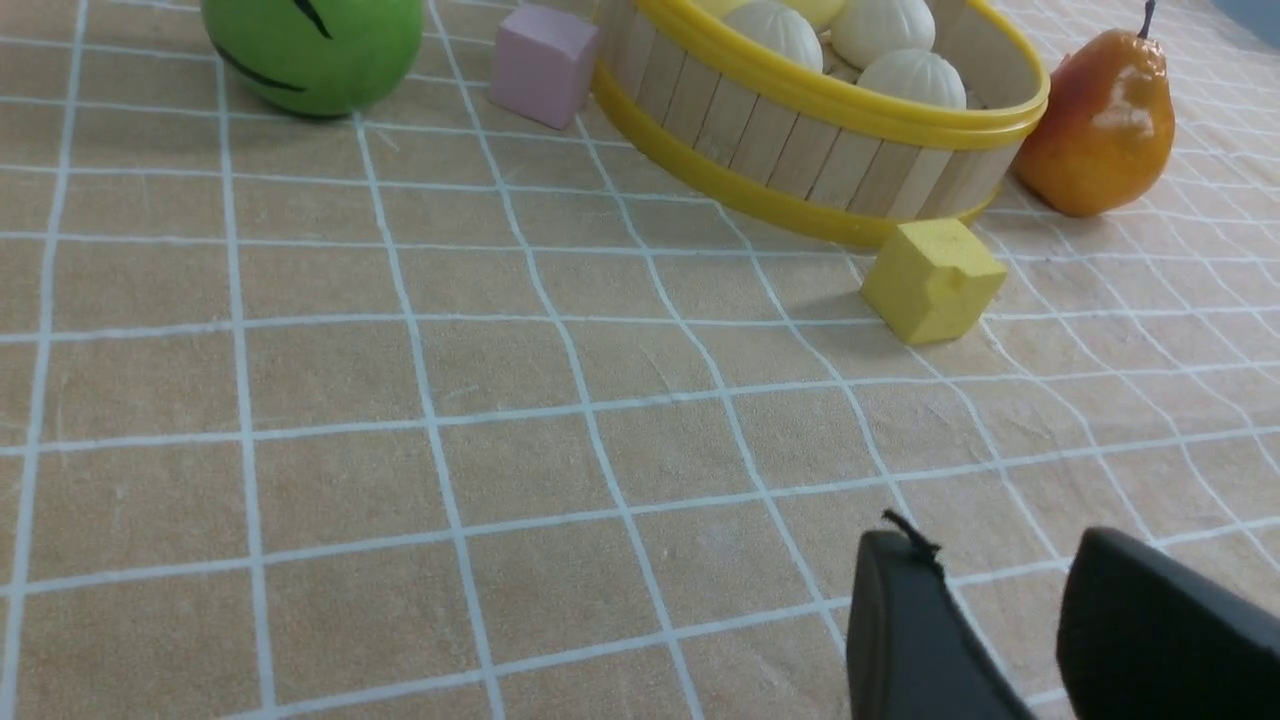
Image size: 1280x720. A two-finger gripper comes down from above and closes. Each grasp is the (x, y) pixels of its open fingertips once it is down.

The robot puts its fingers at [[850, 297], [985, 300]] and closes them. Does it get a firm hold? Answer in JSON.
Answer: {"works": true}

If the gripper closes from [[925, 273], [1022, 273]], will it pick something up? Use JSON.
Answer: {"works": false, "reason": "finger_hits_object"}

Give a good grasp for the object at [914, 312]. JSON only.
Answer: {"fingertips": [[859, 316], [998, 310]]}

